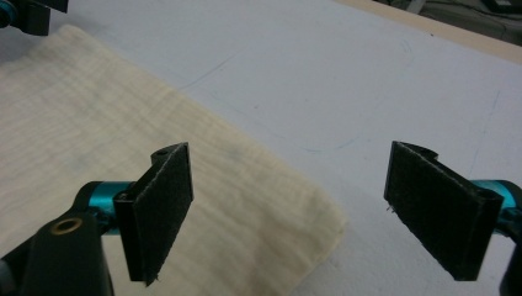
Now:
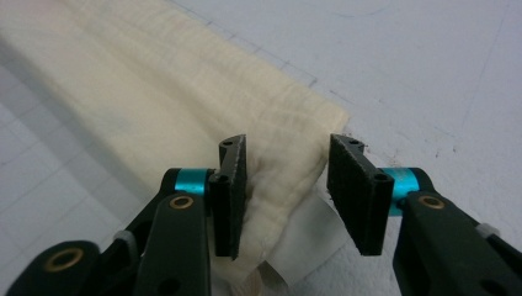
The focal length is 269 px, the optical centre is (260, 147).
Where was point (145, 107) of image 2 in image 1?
hidden
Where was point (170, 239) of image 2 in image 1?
on the gripper
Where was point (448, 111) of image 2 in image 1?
[408, 281]
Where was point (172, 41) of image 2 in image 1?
hidden
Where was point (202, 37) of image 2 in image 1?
hidden
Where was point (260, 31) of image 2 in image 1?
[226, 173]
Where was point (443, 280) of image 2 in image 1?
on the gripper
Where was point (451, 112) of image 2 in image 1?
[410, 282]
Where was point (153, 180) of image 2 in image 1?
out of view
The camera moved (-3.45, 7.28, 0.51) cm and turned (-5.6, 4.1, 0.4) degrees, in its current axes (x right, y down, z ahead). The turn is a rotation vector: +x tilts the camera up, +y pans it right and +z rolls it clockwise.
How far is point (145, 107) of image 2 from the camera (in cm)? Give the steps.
Match in image 1: hidden, so can't triangulate
Estimated depth ~ 11.8 cm
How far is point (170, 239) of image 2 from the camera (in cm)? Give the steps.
Match in image 1: it moves with the camera, so can't triangulate
Estimated depth ~ 5.3 cm
